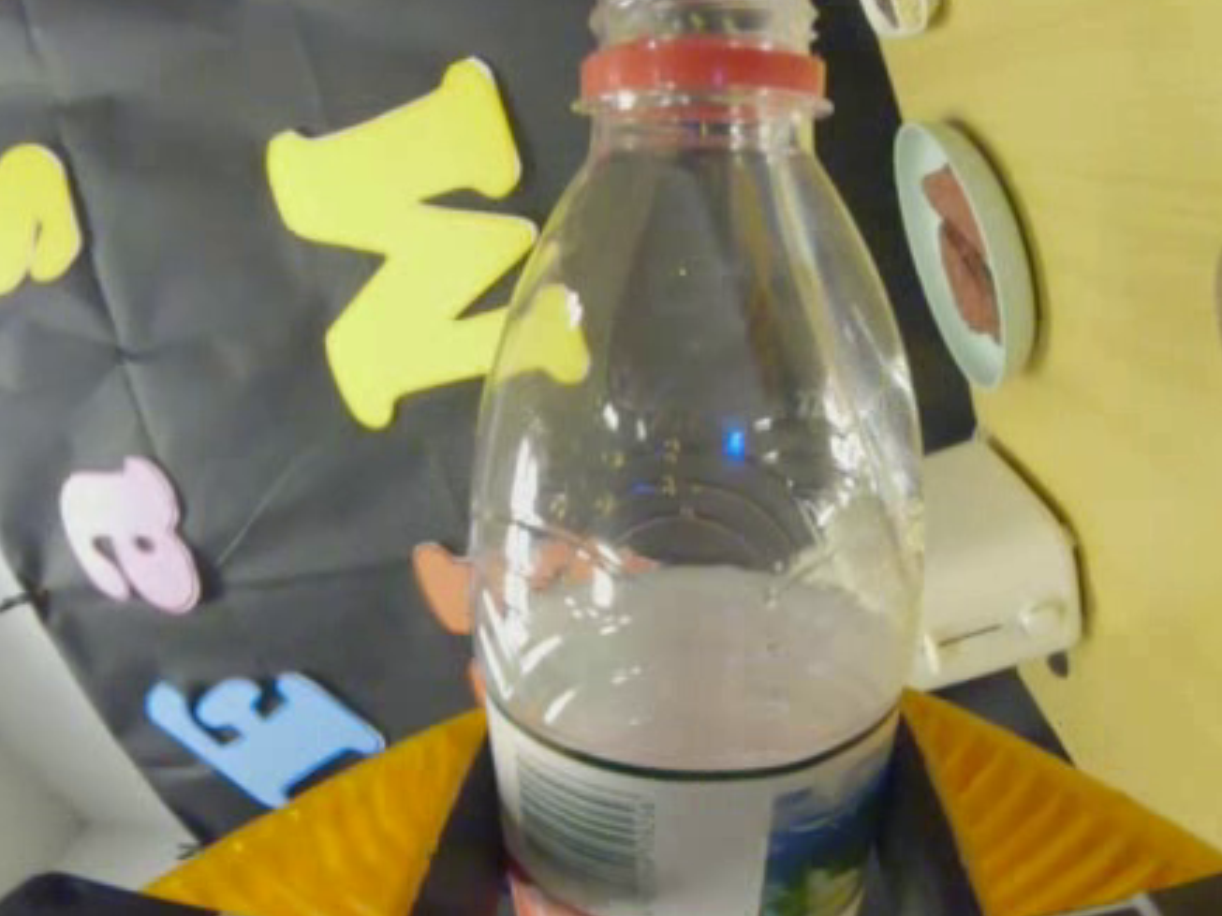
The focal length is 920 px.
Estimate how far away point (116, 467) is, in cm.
106.5
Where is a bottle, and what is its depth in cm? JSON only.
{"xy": [698, 456], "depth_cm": 9.8}
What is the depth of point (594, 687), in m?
0.098
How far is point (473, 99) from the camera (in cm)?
85.5
